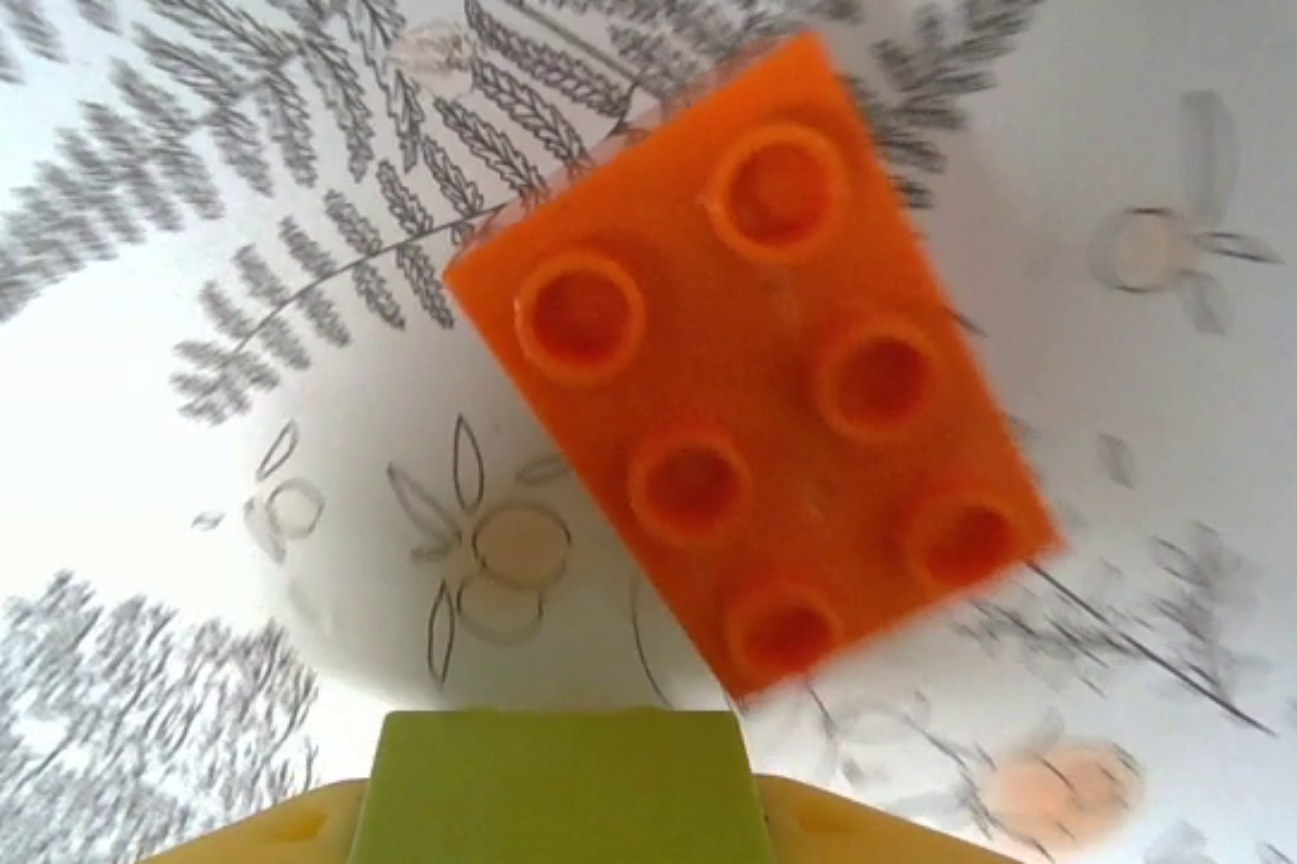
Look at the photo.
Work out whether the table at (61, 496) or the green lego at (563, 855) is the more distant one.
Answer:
The table is the more distant one.
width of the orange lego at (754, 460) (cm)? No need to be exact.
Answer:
I'd put it at 3cm.
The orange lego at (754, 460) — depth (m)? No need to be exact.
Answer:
The camera is 0.07m from the orange lego at (754, 460).
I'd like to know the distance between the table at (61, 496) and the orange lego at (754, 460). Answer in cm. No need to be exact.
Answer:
approx 7cm
